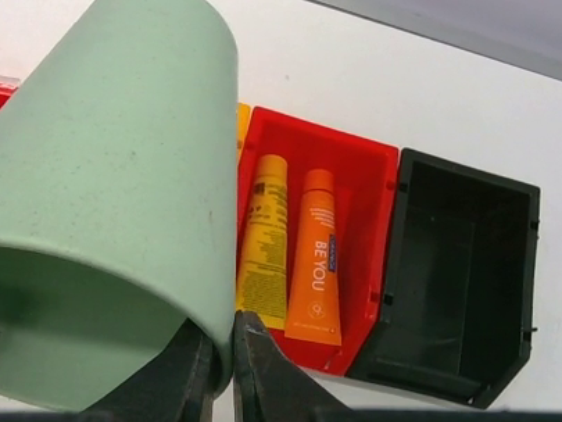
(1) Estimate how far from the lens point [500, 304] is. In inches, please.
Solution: Approximately 17.8 inches.
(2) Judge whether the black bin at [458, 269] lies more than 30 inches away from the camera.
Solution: No.
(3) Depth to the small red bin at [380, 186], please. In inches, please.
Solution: Approximately 17.2 inches.
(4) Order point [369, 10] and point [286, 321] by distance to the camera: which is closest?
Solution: Point [286, 321].
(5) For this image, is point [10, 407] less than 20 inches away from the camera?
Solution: Yes.
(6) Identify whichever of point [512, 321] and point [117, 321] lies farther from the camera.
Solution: Point [512, 321].
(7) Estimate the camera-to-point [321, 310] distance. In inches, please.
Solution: Approximately 16.5 inches.
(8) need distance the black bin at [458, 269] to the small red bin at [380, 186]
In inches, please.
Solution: Approximately 5.1 inches.
